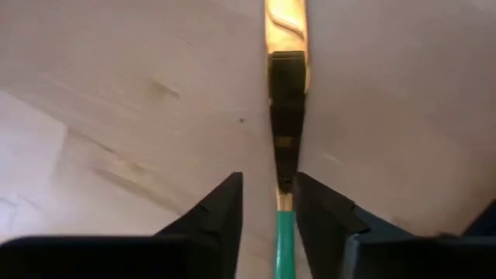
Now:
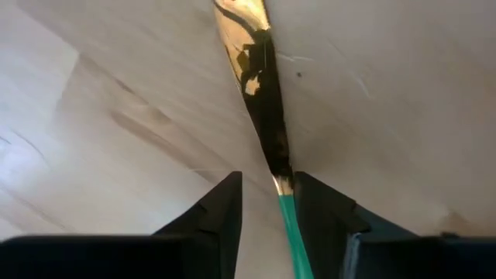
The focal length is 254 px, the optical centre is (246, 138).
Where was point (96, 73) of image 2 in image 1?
[81, 140]
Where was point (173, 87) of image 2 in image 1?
[145, 145]
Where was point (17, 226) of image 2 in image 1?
out of view
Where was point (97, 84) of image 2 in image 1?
[83, 149]
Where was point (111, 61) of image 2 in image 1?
[93, 129]
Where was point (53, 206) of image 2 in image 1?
hidden
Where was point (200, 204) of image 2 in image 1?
on the gripper
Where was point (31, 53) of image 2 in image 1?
[27, 131]
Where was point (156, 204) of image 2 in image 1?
hidden
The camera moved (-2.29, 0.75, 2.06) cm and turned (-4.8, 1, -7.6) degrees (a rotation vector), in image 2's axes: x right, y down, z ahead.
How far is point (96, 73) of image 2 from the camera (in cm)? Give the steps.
Same point in image 1: (81, 140)
Lens distortion: small
Without the rotation = (81, 140) rotated by (4.8, -1, 7.6) degrees = (76, 96)
Shift in y = 96 − 73 = 23 px
Pixels from centre = 96 − 138 = -42 px
Depth = (focal length × move down − pixels from centre × move ahead) / shift = (254 × 0.75 − (-42) × 2.06) / 23 = (190.5 − (-86.52)) / 23 = 277.02 / 23 = 12.0 cm
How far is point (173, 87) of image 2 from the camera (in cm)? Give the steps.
Same point in image 1: (145, 145)
Lens distortion: small
Without the rotation = (145, 145) rotated by (4.8, -1, 7.6) degrees = (141, 110)
Shift in x = 141 − 173 = -32 px
Pixels from centre = 141 − 246 = -105 px
Depth = (focal length × move right − pixels from centre × move ahead) / shift = (254 × (-2.29) − (-105) × 2.06) / (-32) = (-581.66 − (-216.3)) / (-32) = -365.36 / (-32) = 11.4 cm
